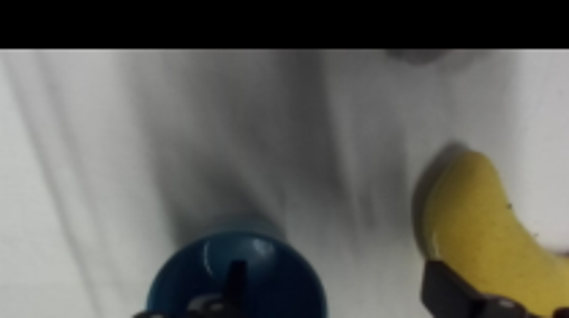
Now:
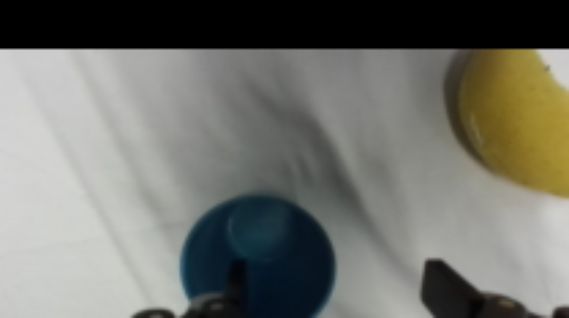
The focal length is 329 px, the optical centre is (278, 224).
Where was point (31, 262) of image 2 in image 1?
out of view
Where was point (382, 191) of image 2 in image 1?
[338, 283]
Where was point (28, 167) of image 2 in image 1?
out of view
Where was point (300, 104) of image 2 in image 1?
[270, 185]
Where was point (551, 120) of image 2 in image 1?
[507, 259]
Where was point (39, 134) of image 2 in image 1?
out of view
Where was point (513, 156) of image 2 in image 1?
hidden
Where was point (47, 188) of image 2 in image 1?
out of view
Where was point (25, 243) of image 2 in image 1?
out of view
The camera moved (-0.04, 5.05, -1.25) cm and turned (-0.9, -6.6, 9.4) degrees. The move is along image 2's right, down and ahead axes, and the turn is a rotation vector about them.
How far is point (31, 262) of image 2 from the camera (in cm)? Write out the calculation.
Match in image 1: out of view, so can't triangulate
Depth ~ 24.7 cm
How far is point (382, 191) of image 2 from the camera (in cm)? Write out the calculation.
Match in image 1: (338, 283)
Lens distortion: small
With the camera's turn undone = (338, 283) rotated by (0.9, 6.6, -9.4) degrees = (387, 265)
Parallax in y = 265 - 191 = 74 px
Pixels from centre = 265 - 224 = 41 px
Depth = (focal length * move down - pixels from centre * move ahead) / parallax = (329 * 5.05 - 41 * (-1.25)) / 74 = (1661.45 - (-51.25)) / 74 = 1712.7 / 74 = 23.1 cm
